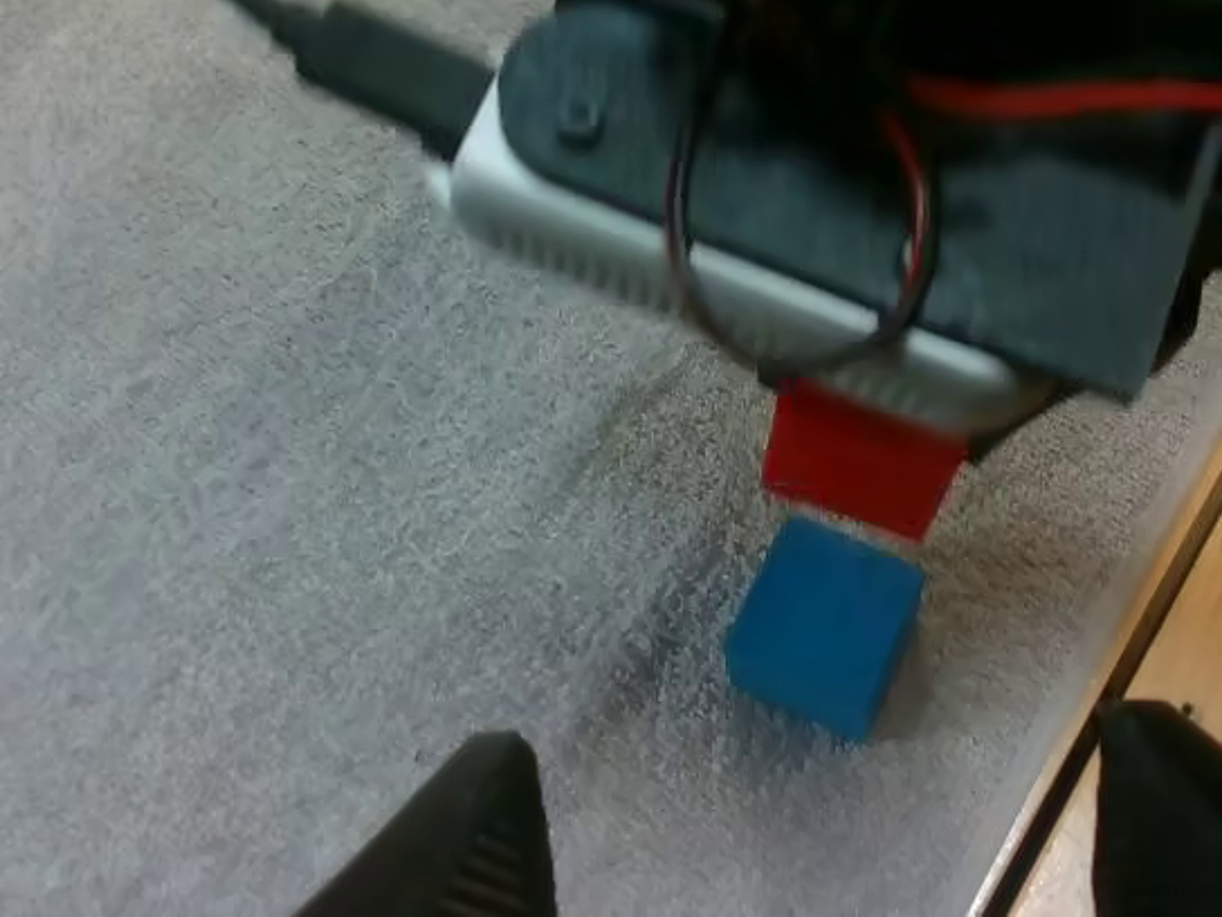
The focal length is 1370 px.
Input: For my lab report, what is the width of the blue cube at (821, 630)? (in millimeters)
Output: 41 mm.
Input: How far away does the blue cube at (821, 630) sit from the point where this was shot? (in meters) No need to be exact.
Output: 0.34 m.
